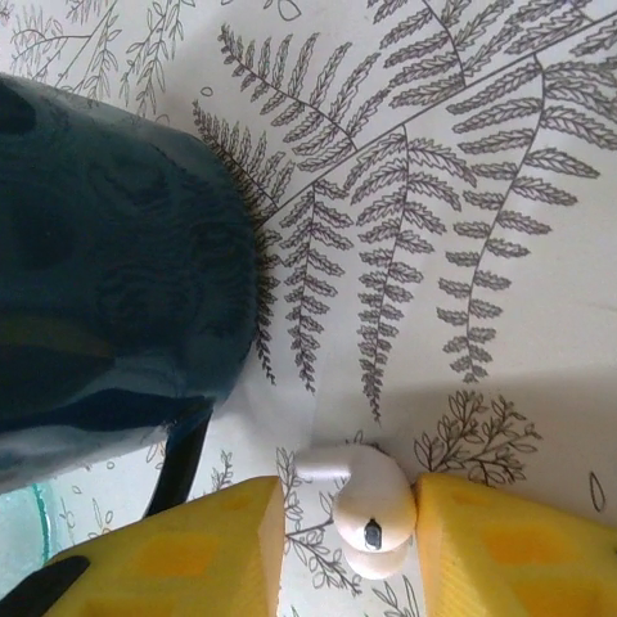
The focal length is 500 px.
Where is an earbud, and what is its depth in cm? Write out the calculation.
Pixel: (373, 510)
Endpoints: (335, 446), (402, 563)
Apparent size = √((402 − 335)² + (563 − 446)²) = 135 px
Real size ≈ 2.6 cm
Distance = focal length × real size / apparent size = 500 × 2.6 / 135 = 9.6 cm
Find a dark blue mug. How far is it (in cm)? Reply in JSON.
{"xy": [93, 298], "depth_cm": 8.5}
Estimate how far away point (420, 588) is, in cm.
9.7
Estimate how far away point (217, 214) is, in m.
0.11
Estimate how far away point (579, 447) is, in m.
0.08
